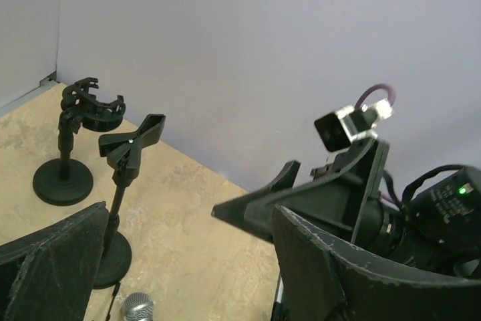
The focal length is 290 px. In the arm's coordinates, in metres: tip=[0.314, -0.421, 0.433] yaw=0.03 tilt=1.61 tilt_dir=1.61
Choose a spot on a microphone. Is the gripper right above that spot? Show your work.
Microphone: at (139, 303)
Where the gripper would land: below the image
Error right in the image ≈ 0.037 m
Error up in the image ≈ 0.084 m
Image right, in the arm's axes = (cos(yaw), sin(yaw)) = (cos(0.03), sin(0.03)) = (1.000, 0.030)
Image up, in the arm's axes = (-sin(yaw), cos(yaw)) = (-0.030, 1.000)
Move = error right × image right + error up × image up = 0.037 × (1.000, 0.030) + 0.084 × (-0.030, 1.000) = (0.034, 0.085) m
Target = tip + move = (0.314, -0.421) + (0.034, 0.085) = (0.348, -0.336) m
Length of the move = √(0.034² + 0.085²) = 0.092 m
Lined up (within 0.02 m)? 0.092 ≥ 0.02, so no
